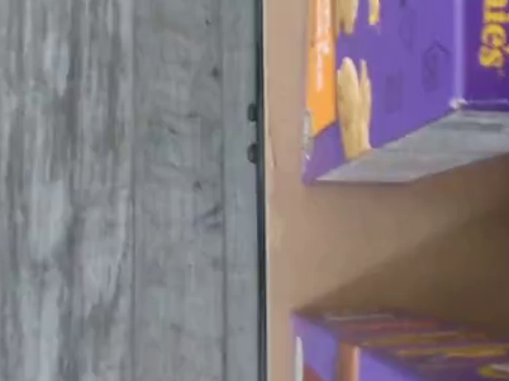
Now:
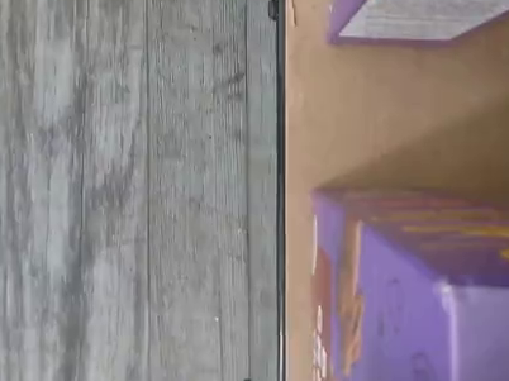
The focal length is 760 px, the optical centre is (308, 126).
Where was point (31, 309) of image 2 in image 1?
out of view
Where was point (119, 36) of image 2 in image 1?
[109, 176]
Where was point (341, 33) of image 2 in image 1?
[318, 178]
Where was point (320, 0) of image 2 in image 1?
[295, 148]
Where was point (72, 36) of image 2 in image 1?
[66, 177]
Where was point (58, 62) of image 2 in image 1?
[52, 201]
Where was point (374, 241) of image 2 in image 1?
[376, 364]
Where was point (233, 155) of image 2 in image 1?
[211, 281]
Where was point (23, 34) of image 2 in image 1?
[20, 177]
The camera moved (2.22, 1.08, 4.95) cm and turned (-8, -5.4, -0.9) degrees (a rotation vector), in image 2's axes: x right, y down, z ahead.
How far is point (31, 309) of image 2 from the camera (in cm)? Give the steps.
Match in image 1: out of view, so can't triangulate
Depth: about 35.6 cm
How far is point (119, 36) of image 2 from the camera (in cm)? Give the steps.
Match in image 1: (109, 176)
Lens distortion: small
Without the rotation = (109, 176) rotated by (8, 5.4, 0.9) degrees = (184, 67)
Shift in x = 184 - 119 = 65 px
Pixels from centre = 184 - 308 = -124 px
Depth = (focal length * move right - pixels from centre * move ahead) / shift = (760 * 2.22 - (-124) * 4.95) / 65 = (1687.2 - (-613.8)) / 65 = 2301 / 65 = 35.4 cm
